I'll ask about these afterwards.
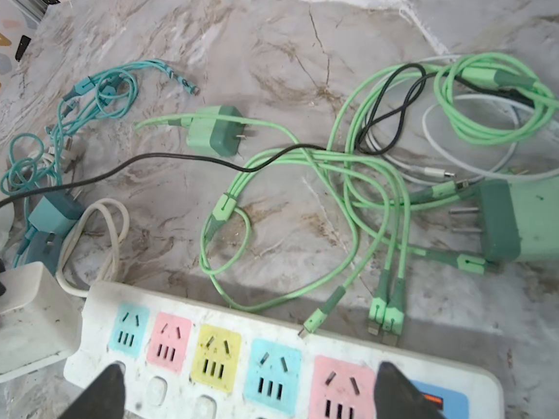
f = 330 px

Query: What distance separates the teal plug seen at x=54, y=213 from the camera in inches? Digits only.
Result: 14
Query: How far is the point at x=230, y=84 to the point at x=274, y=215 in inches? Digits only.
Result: 6
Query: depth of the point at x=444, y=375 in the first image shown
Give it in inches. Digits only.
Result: 7
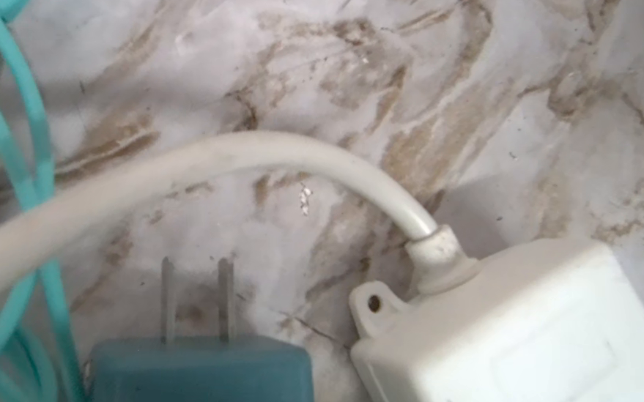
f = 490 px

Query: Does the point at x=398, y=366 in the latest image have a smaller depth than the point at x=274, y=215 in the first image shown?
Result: Yep
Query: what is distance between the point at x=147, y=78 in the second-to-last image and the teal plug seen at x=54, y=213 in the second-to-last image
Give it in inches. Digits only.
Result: 8
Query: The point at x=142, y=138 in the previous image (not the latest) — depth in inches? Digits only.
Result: 15
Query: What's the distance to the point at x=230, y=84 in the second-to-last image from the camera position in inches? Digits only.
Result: 14
